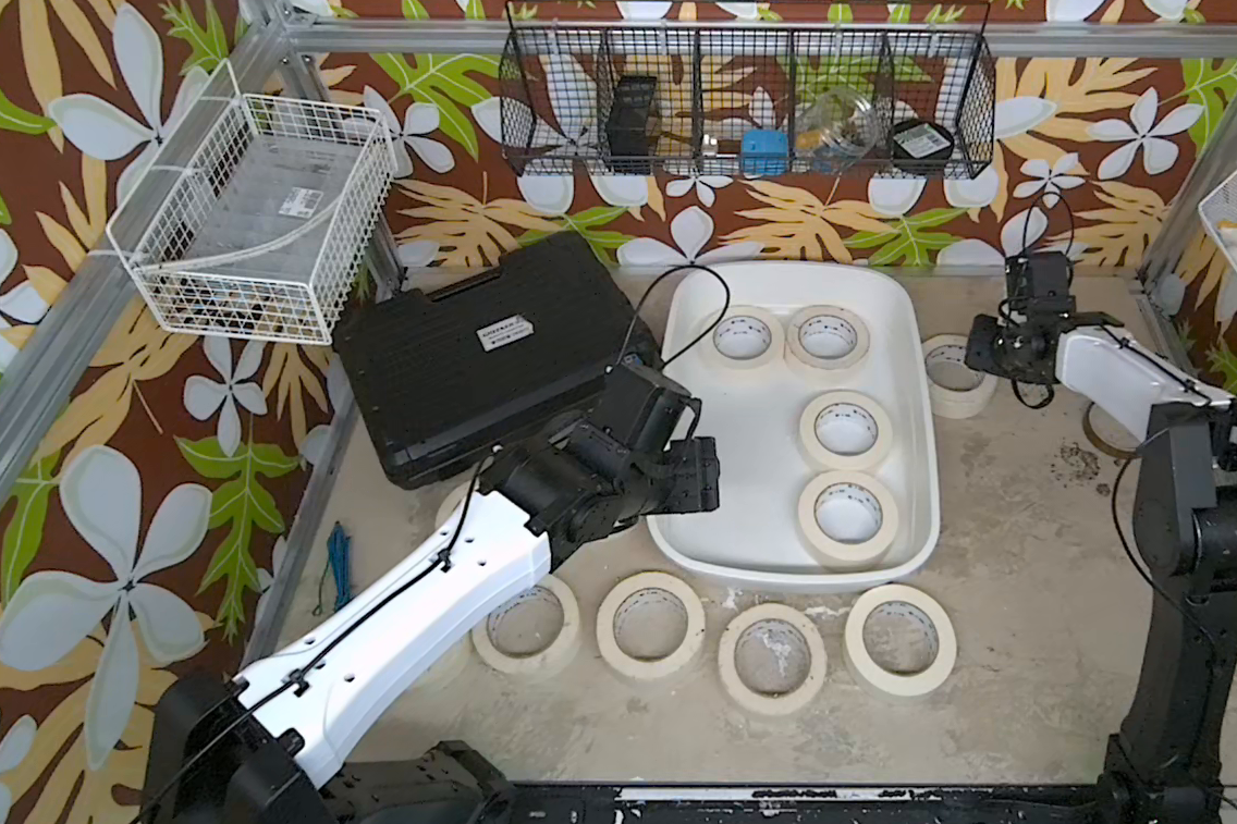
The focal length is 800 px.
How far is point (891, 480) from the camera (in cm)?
98.1
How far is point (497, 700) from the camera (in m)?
0.837
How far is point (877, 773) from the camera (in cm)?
79.6
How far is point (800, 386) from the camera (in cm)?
109.7
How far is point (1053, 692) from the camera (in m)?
0.843
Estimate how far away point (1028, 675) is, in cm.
85.6
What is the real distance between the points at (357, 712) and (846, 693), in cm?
55.4
